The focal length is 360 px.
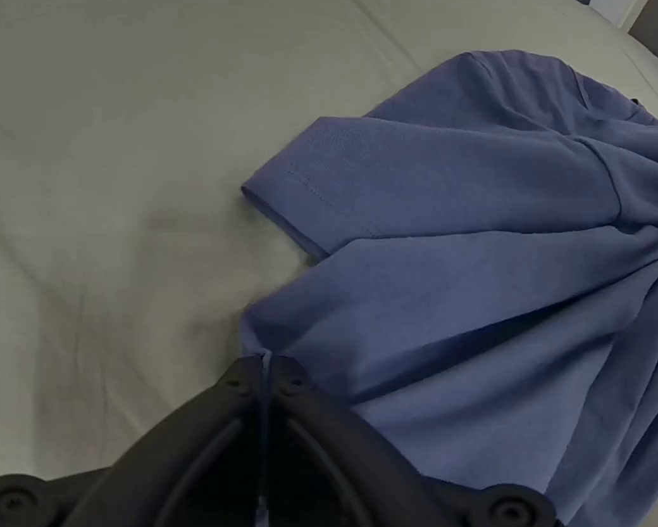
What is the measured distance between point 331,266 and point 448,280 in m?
0.053

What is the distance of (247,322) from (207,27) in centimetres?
18.4

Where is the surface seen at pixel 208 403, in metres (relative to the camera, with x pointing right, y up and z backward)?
(-0.029, -0.036, -0.084)

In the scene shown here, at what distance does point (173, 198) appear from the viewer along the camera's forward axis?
13.1 centimetres

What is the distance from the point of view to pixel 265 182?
5.64 inches

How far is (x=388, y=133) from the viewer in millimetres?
167

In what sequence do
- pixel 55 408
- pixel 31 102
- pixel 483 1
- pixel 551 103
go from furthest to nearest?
1. pixel 483 1
2. pixel 551 103
3. pixel 31 102
4. pixel 55 408

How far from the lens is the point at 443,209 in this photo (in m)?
0.167

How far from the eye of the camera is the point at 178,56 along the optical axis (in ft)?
0.539

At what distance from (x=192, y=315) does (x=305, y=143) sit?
89 mm

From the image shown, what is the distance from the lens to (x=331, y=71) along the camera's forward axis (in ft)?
0.618

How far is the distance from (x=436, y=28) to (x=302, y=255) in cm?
25.0

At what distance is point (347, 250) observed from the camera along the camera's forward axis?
0.139 metres

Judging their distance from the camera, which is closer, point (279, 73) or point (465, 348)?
point (465, 348)

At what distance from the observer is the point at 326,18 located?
0.709ft

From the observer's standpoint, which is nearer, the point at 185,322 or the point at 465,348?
the point at 185,322

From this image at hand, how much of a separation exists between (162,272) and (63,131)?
0.090 meters

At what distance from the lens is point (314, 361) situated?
0.126 metres

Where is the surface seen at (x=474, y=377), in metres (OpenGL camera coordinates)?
(0.060, -0.047, -0.138)

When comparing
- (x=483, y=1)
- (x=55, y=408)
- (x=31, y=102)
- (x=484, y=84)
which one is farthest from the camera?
(x=483, y=1)

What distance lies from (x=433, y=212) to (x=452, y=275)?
0.105 ft

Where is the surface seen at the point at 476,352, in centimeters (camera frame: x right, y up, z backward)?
(6.6, -4.0, -15.1)

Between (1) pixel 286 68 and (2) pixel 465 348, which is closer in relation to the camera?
(2) pixel 465 348
